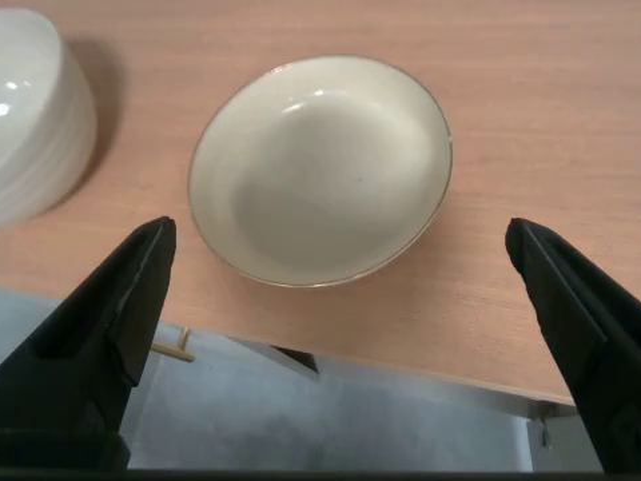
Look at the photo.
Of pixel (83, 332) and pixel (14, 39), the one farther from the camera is pixel (14, 39).
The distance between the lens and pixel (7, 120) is 338 mm.
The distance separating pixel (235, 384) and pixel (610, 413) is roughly 985 mm.
